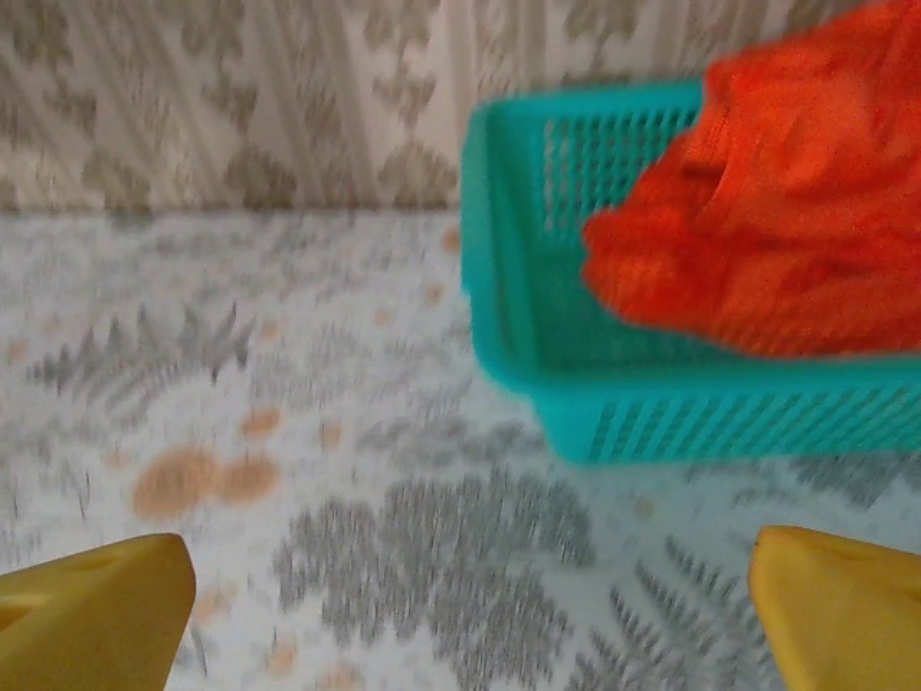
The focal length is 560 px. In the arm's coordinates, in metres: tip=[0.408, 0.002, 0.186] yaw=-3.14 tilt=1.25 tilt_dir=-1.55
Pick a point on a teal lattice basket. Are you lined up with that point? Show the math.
Teal lattice basket: pixel (691, 411)
Going straight down, the gripper lands: below the image
Offset right in the image ≈ 0.086 m
Offset up in the image ≈ 0.105 m
Image right, in the arm's axes = (cos(yaw), sin(yaw)) = (cos(-3.14), sin(-3.14)) = (-1.000, -0.002)
Image up, in the arm's axes = (-sin(yaw), cos(yaw)) = (0.002, -1.000)
Move = offset right * image right + offset up * image up = 0.086 * (-1.000, -0.002) + 0.105 * (0.002, -1.000) = (-0.086, -0.105) m
New position = tip + move = (0.408, 0.002) + (-0.086, -0.105) = (0.322, -0.103) m
Length of the move = sqrt((-0.086)^2 + (-0.105)^2) = 0.136 m
Lined up (within 0.02 m)? 0.136 >= 0.02, so no
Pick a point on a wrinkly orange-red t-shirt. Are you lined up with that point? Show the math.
Wrinkly orange-red t-shirt: pixel (763, 216)
Going straight down, the gripper lands: below the image
Offset right in the image ≈ 0.169 m
Offset up in the image ≈ 0.243 m
Image right, in the arm's axes = (cos(yaw), sin(yaw)) = (cos(-3.14), sin(-3.14)) = (-1.000, -0.002)
Image up, in the arm's axes = (-sin(yaw), cos(yaw)) = (0.002, -1.000)
Move = offset right * image right + offset up * image up = 0.169 * (-1.000, -0.002) + 0.243 * (0.002, -1.000) = (-0.169, -0.243) m
New position = tip + move = (0.408, 0.002) + (-0.169, -0.243) = (0.239, -0.241) m
Length of the move = sqrt((-0.169)^2 + (-0.243)^2) = 0.296 m
Lined up (within 0.02 m)? 0.296 >= 0.02, so no
